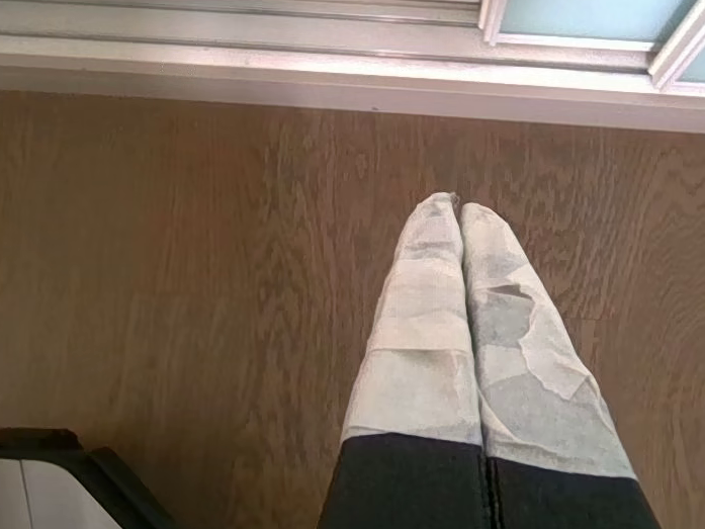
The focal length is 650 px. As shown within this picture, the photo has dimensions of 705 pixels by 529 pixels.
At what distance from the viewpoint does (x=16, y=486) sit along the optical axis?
0.41 metres

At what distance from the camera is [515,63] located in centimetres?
65.6

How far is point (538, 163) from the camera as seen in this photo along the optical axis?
0.70 meters

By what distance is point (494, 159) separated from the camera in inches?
27.66

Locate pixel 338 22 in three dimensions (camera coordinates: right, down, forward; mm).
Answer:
(-13, -251, 674)

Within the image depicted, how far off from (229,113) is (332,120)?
0.12 m

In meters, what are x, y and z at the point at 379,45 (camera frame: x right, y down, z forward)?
(0.030, -0.227, 0.668)

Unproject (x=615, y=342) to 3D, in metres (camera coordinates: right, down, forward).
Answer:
(0.273, 0.080, 0.655)

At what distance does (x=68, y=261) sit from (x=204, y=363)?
187mm

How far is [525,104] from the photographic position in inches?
26.93

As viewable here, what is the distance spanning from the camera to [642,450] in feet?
2.09

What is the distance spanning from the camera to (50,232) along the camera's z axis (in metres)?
0.72

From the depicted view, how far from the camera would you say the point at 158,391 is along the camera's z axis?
2.227ft

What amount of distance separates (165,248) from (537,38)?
44.2cm

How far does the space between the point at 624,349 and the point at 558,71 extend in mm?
294

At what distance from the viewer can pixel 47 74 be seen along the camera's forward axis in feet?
2.36

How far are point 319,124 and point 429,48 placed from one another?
14.8cm

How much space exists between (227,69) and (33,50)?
20.1cm
